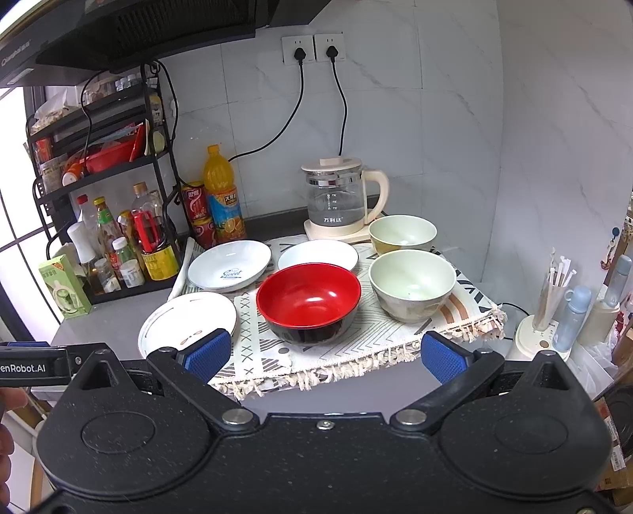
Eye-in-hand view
Looking at this photo, what's the depth of the spot at pixel (412, 280)?
Options: 97.8 cm | 54.3 cm
54.3 cm
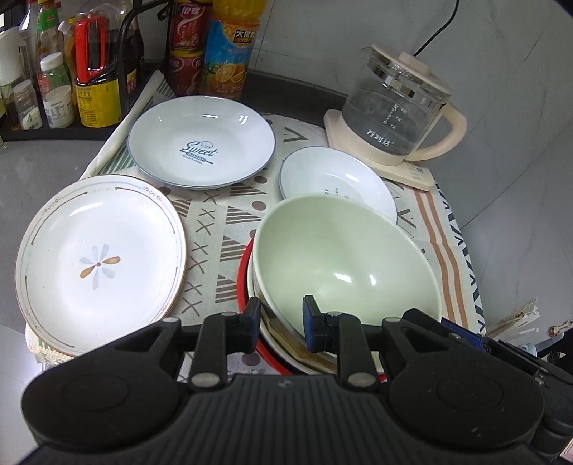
Looking at this photo, what's the depth of the spot at pixel (257, 15)?
Options: 50.3 cm | 29.0 cm | 9.6 cm | 16.7 cm
29.0 cm
